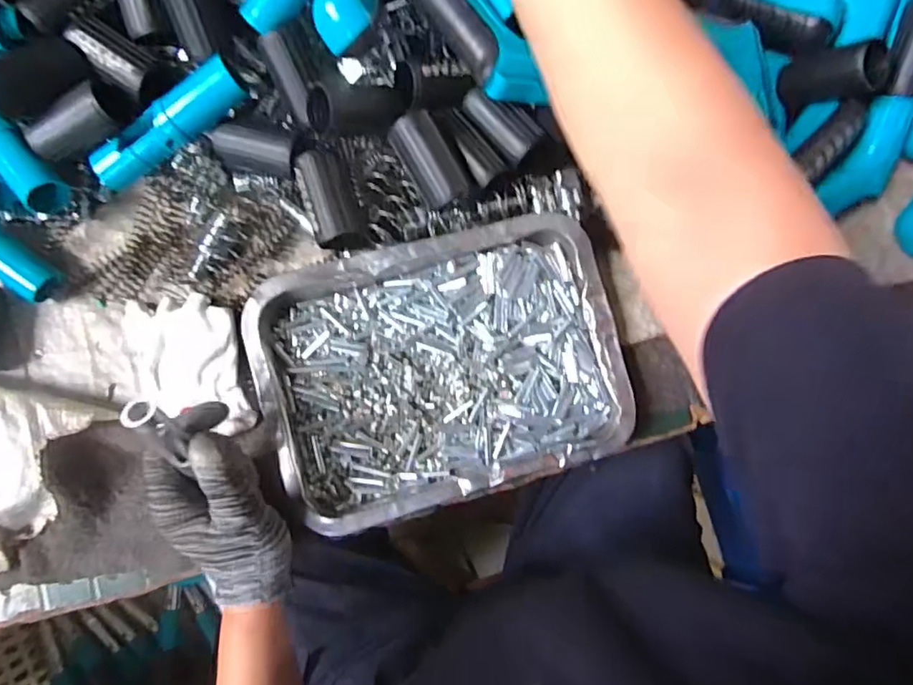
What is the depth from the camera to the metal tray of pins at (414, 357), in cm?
40.6
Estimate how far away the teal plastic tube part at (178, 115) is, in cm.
38.3
